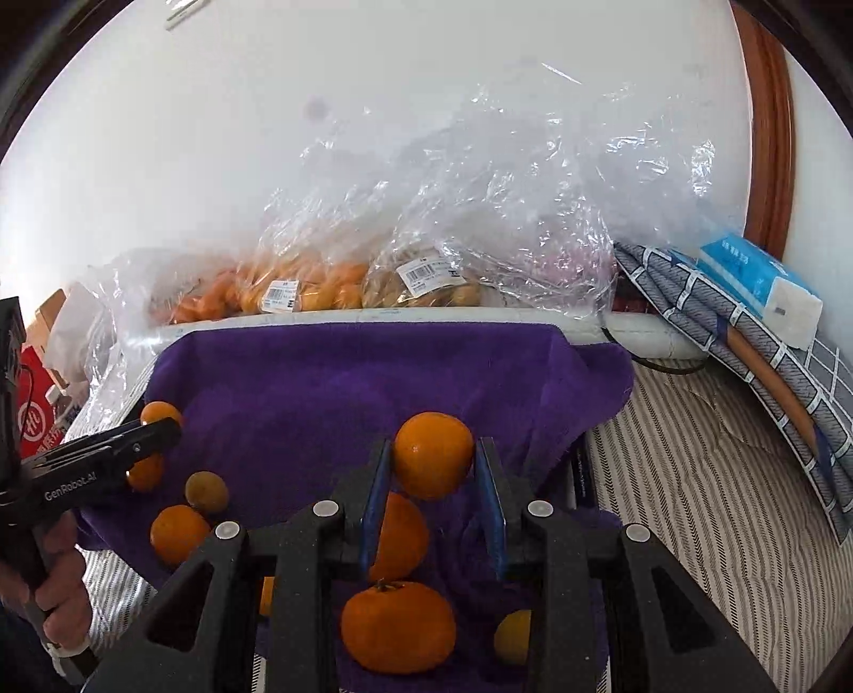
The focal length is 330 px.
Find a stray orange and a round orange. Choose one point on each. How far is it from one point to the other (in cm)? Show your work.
Stray orange: at (179, 530), depth ≈ 11.6 cm
Round orange: at (433, 446), depth ≈ 11.0 cm
Offset in the image plane ≈ 14.5 cm
Depth offset = 11.6 - 11.0 = 0.6 cm
Distance = √(offset in the image plane² + depth offset²) = √(14.5² + 0.6²) = 14.5 cm
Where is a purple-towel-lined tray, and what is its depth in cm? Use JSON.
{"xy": [288, 408], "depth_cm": 21.6}
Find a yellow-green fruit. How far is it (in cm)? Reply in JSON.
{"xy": [513, 631], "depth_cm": 8.9}
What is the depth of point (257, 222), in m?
0.345
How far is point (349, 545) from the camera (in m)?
0.068
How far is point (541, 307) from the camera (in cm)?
22.5
